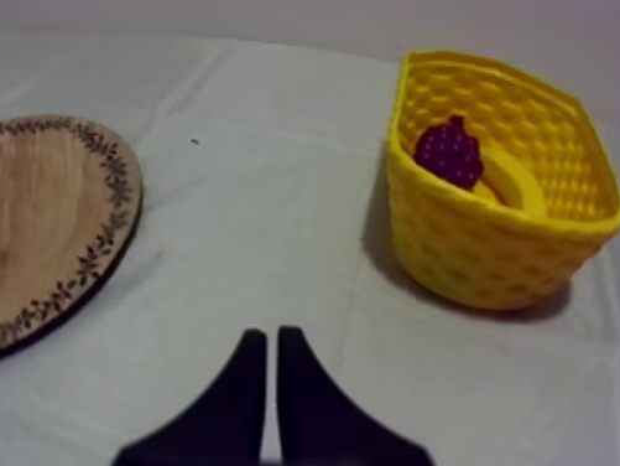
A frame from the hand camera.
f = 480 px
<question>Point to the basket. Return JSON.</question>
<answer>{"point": [479, 254]}</answer>
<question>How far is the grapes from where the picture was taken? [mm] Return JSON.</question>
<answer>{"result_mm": 395}</answer>
